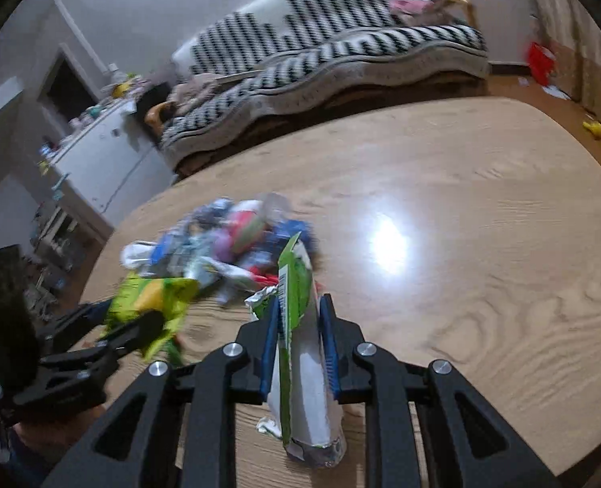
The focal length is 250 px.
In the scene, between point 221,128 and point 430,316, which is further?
point 221,128

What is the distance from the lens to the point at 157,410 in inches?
1.88

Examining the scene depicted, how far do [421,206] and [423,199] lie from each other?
11 millimetres

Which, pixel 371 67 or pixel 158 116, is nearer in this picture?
pixel 371 67

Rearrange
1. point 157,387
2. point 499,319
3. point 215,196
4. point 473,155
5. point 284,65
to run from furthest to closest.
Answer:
point 284,65, point 215,196, point 473,155, point 499,319, point 157,387

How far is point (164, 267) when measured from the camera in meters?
0.302

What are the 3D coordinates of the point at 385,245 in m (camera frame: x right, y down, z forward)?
(0.081, 0.002, 0.225)

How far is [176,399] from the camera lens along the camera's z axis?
0.062 meters

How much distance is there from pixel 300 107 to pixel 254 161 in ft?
1.923

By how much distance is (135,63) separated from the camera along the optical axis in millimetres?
1173

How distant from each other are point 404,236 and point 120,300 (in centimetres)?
25.4

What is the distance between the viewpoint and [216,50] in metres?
1.099

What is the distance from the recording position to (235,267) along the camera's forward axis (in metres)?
0.254

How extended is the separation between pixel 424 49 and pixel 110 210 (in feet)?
5.781

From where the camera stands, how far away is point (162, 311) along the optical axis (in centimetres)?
14.9

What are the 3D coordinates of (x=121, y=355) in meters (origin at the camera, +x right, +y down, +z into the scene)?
(-0.111, 0.069, 0.111)

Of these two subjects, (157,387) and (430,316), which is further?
(430,316)

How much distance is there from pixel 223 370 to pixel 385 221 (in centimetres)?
21.6

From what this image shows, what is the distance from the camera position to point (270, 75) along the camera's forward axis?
0.847 m

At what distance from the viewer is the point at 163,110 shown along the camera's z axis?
1070 mm

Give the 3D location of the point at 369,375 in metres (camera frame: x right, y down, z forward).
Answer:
(0.023, 0.043, 0.070)

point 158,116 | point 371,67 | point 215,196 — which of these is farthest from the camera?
point 158,116

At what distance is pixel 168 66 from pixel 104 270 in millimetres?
1611
